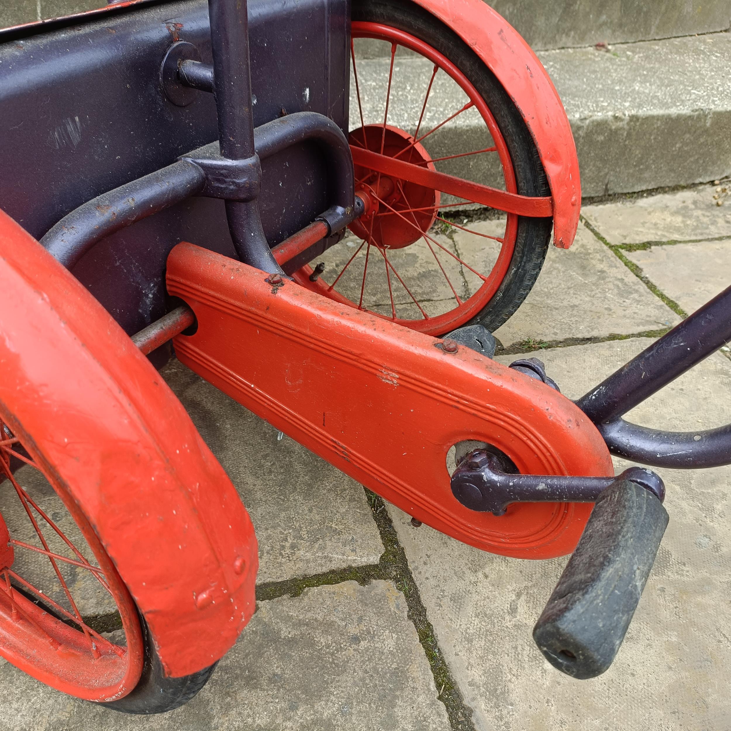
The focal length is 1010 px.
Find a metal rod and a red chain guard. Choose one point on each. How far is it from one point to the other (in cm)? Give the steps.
Metal rod: pixel (514, 487), depth ≈ 56.9 cm
Red chain guard: pixel (383, 400), depth ≈ 60.5 cm
Difference across the image ≈ 8.7 cm
Depth difference = 60.5 - 56.9 = 3.6 cm
Total distance = √(difference across the image² + depth difference²) = √(8.7² + 3.6²) = 9.4 cm
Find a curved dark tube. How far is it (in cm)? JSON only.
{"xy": [192, 184], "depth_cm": 62.0}
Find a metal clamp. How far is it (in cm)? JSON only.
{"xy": [227, 174], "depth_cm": 62.4}
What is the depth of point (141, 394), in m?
0.477
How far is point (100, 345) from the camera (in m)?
0.473
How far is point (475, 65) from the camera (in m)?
0.730
